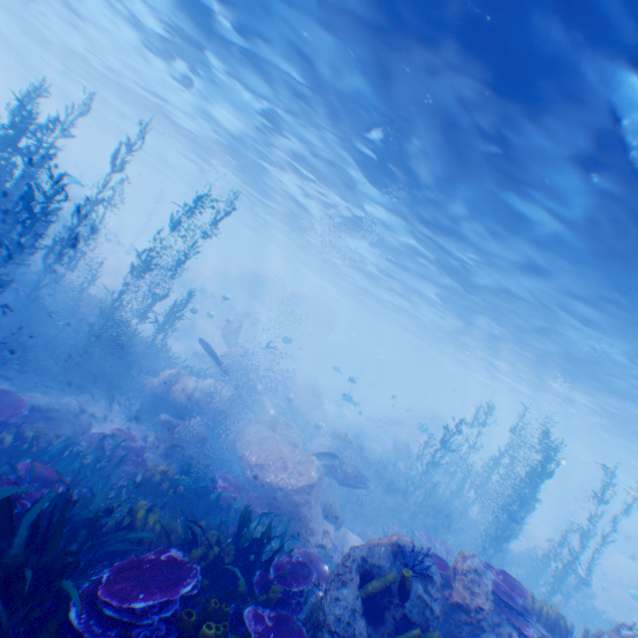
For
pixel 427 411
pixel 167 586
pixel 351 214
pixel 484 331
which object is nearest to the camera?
pixel 167 586

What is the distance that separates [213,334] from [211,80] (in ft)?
66.2

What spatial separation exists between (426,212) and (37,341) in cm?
1527

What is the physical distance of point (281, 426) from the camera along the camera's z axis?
15038 mm

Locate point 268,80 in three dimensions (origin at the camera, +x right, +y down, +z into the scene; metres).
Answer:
(-1.87, -9.05, 14.38)

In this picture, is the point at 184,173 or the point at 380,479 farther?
the point at 184,173

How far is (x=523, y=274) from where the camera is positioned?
1580 centimetres

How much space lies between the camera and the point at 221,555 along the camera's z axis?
5.61 meters

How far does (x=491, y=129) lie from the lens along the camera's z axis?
9.84 metres

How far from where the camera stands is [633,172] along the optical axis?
329 inches

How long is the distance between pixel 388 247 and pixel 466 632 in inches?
773

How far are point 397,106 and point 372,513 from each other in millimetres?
16699

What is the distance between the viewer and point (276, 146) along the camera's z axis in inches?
775

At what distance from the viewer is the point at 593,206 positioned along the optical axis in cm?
1000

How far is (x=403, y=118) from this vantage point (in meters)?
11.6

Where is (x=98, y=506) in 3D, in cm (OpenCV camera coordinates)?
(-351, 300, 593)

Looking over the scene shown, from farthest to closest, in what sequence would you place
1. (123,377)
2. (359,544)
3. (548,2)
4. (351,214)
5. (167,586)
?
(351,214) → (123,377) → (359,544) → (548,2) → (167,586)

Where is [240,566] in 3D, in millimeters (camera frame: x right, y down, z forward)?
(-1283, 4060, 5969)

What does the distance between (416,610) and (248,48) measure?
54.3 ft

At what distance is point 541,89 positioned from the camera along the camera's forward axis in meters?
7.99

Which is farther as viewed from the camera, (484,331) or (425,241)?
(484,331)

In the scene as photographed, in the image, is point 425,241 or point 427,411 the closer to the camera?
point 425,241

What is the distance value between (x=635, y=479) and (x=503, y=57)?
61.1m
